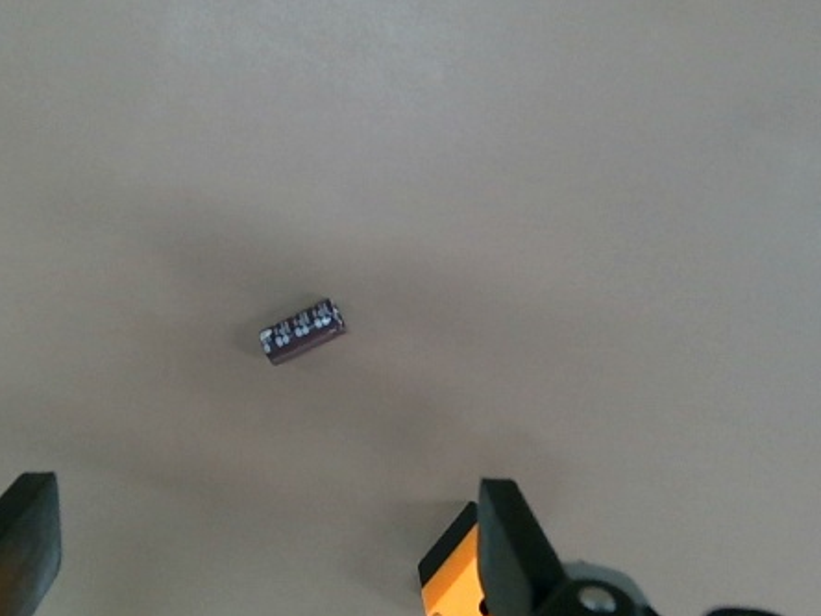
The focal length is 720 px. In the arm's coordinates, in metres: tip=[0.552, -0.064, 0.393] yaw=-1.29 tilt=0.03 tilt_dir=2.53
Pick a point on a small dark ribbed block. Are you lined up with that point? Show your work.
Small dark ribbed block: at (302, 332)
Where the gripper would land: (314, 245)
Offset right in the picture ~ -0.009 m
Offset up in the picture ~ -0.062 m
Picture right, in the arm's axes = (cos(yaw), sin(yaw)) = (cos(-1.29), sin(-1.29)) = (0.277, -0.961)
Picture up, in the arm's axes = (-sin(yaw), cos(yaw)) = (0.961, 0.277)
Move = offset right * picture right + offset up * picture up = -0.009 * (0.277, -0.961) + (-0.062) * (0.961, 0.277) = (-0.062, -0.009) m
New position = tip + move = (0.552, -0.064) + (-0.062, -0.009) = (0.490, -0.073) m
Length of the move = sqrt((-0.062)**2 + (-0.009)**2) = 0.063 m
Lined up (within 0.02 m)? 0.063 >= 0.02, so no
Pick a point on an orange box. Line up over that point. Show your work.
Orange box: at (450, 598)
Where the gripper would land: (314, 245)
Offset right in the picture ~ 0.099 m
Offset up in the picture ~ -0.262 m
Picture right, in the arm's axes = (cos(yaw), sin(yaw)) = (cos(-1.29), sin(-1.29)) = (0.277, -0.961)
Picture up, in the arm's axes = (-sin(yaw), cos(yaw)) = (0.961, 0.277)
Move = offset right * picture right + offset up * picture up = 0.099 * (0.277, -0.961) + (-0.262) * (0.961, 0.277) = (-0.224, -0.168) m
New position = tip + move = (0.552, -0.064) + (-0.224, -0.168) = (0.328, -0.232) m
Length of the move = sqrt((-0.224)**2 + (-0.168)**2) = 0.280 m
Lined up before the move (within 0.02 m)? 0.280 >= 0.02, so no
